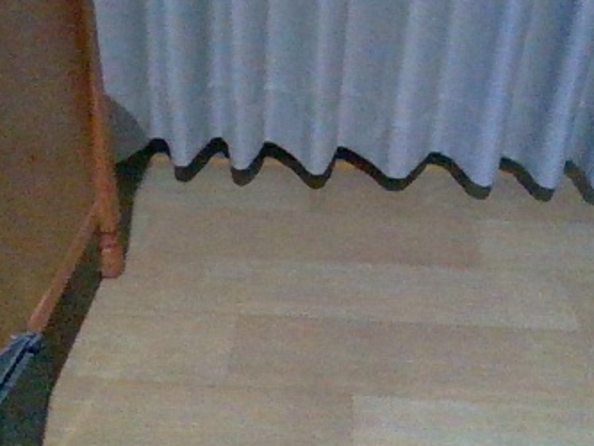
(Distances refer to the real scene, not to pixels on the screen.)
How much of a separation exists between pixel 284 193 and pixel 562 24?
50.1cm

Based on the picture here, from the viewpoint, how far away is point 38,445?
3.83 inches

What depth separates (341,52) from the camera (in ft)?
3.58

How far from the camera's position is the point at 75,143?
81.2 centimetres

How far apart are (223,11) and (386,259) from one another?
441mm

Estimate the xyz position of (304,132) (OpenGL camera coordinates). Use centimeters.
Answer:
(1.1, 14.8, -116.7)

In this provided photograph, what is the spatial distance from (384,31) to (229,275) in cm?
44.1

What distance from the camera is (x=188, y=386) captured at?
2.724 ft

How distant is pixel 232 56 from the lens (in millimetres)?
1080

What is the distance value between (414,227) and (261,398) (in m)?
0.42

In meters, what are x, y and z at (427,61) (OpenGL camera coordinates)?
(0.199, 0.248, -1.087)

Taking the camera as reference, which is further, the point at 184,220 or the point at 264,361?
the point at 184,220

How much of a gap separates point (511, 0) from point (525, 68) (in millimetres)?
136

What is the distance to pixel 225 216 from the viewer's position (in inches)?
44.52

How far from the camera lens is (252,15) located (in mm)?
1043

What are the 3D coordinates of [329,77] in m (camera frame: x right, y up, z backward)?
(0.050, 0.227, -1.106)

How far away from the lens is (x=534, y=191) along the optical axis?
3.945 feet

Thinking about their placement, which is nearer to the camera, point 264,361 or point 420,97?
point 264,361

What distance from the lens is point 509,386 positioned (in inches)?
33.09

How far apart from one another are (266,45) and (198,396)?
0.55m

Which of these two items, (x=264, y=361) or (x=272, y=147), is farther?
(x=272, y=147)
